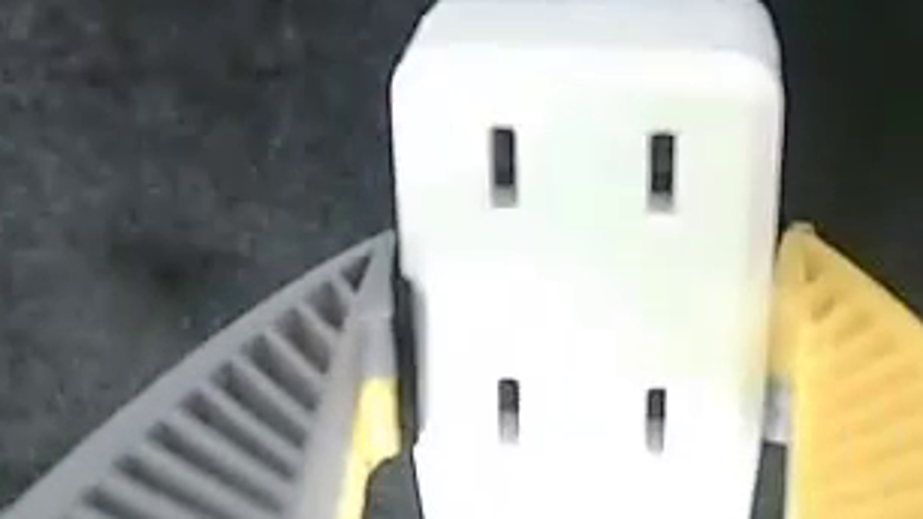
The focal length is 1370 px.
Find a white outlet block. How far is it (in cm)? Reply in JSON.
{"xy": [589, 239], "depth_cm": 10.8}
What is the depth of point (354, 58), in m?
0.127
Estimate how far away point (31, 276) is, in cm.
13.8
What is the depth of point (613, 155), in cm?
10.5
